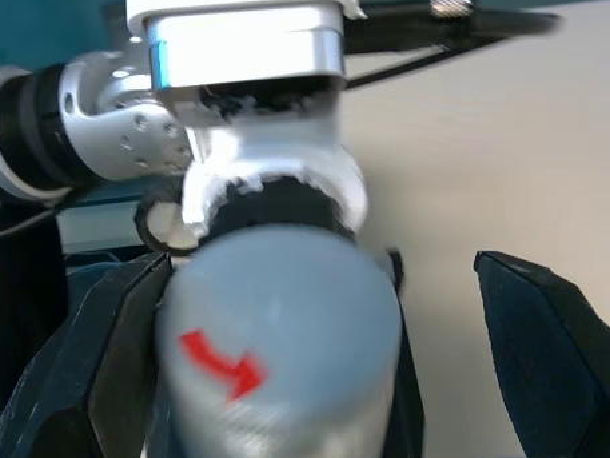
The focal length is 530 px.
Q1. From this vantage point, how far off is point x=586, y=333? Tell me briefly.
A1. Close to 3.5 inches.

Q2. From this vantage point, how far off is point x=390, y=136? Tell me briefly.
A2. Close to 19.1 inches.

Q3. From this vantage point, how far off is point x=92, y=250? Tell me briefly.
A3. Close to 51.5 inches.

